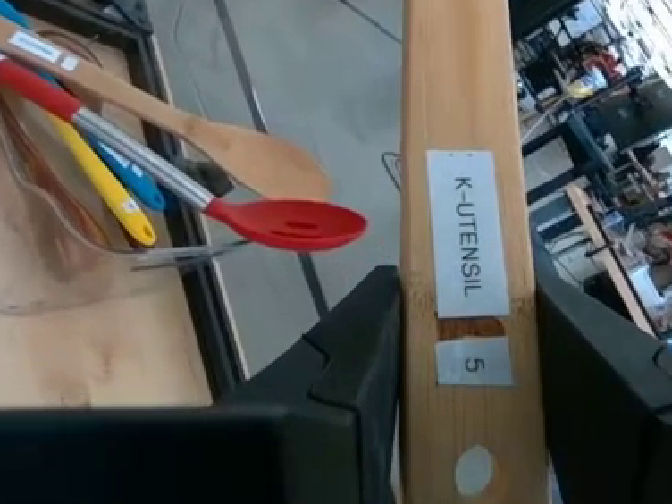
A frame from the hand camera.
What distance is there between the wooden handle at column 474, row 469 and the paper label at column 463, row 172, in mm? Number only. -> 47
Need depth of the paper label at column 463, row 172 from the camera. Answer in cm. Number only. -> 10
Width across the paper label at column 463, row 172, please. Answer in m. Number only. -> 0.01
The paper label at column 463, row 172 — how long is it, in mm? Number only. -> 27
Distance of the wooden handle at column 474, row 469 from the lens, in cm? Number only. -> 9
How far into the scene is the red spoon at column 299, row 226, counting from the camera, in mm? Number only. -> 408
